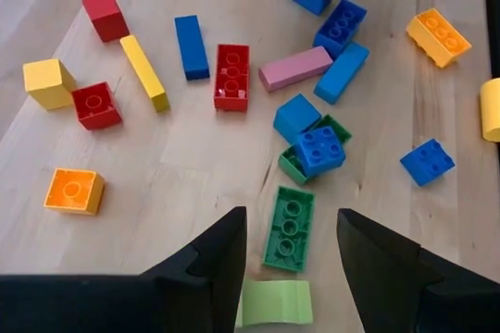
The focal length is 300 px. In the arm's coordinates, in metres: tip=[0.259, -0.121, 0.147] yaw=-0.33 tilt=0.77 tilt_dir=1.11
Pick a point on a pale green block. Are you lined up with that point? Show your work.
Pale green block: pixel (276, 302)
Where the gripper would land if lowered straight down: (248, 266)
Offset right in the image ≈ 0.021 m
Offset up in the image ≈ -0.029 m
Image right, in the arm's axes = (cos(yaw), sin(yaw)) = (cos(-0.33), sin(-0.33)) = (0.946, -0.324)
Image up, in the arm's axes = (-sin(yaw), cos(yaw)) = (0.324, 0.946)
Move = offset right × image right + offset up × image up = 0.021 × (0.946, -0.324) + (-0.029) × (0.324, 0.946) = (0.010, -0.034) m
Target = tip + move = (0.259, -0.121) + (0.010, -0.034) = (0.269, -0.155) m
Distance to move = √(0.010² + (-0.034)²) = 0.035 m
Lined up (within 0.02 m)? 0.035 ≥ 0.02, so no
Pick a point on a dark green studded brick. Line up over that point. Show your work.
Dark green studded brick: pixel (289, 229)
Where the gripper would land if lowered straight down: (248, 266)
Offset right in the image ≈ 0.032 m
Offset up in the image ≈ 0.027 m
Image right, in the arm's axes = (cos(yaw), sin(yaw)) = (cos(-0.33), sin(-0.33)) = (0.946, -0.324)
Image up, in the arm's axes = (-sin(yaw), cos(yaw)) = (0.324, 0.946)
Move = offset right × image right + offset up × image up = 0.032 × (0.946, -0.324) + 0.027 × (0.324, 0.946) = (0.039, 0.015) m
Target = tip + move = (0.259, -0.121) + (0.039, 0.015) = (0.298, -0.106) m
Distance to move = √(0.039² + 0.015²) = 0.042 m
Lined up to begin with (within 0.02 m)? 0.042 ≥ 0.02, so no
